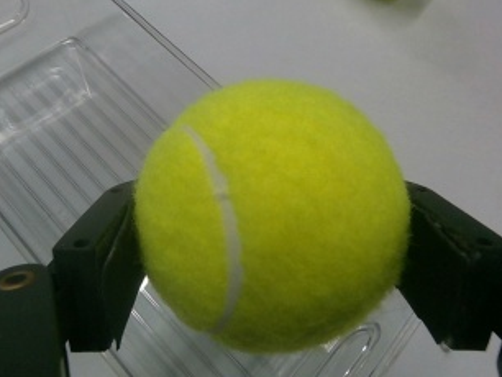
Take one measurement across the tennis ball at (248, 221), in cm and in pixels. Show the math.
True size ≈ 5.9 cm
Opposite edges: (141, 248), (402, 183)
Apparent size = √((402 - 141)² + (248 - 183)²) = 269 px
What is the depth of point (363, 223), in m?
0.067
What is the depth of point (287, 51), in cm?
26.1
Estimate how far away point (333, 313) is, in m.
0.068
